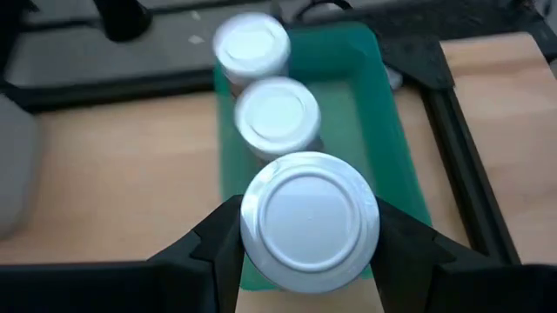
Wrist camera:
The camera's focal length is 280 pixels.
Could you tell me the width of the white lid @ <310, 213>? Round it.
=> About 4 cm
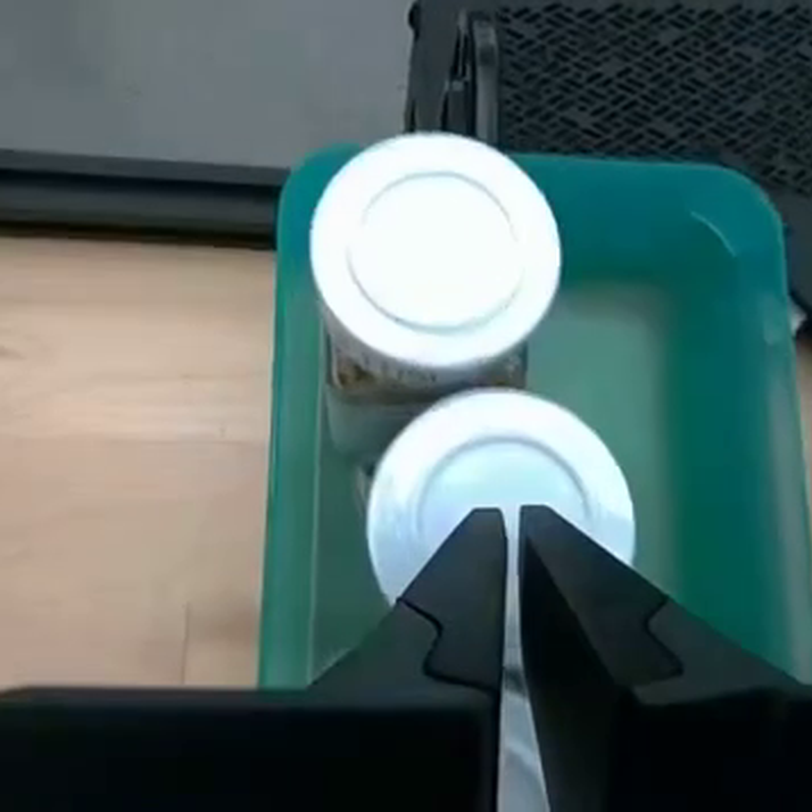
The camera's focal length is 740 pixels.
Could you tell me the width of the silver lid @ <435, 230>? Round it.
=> About 4 cm
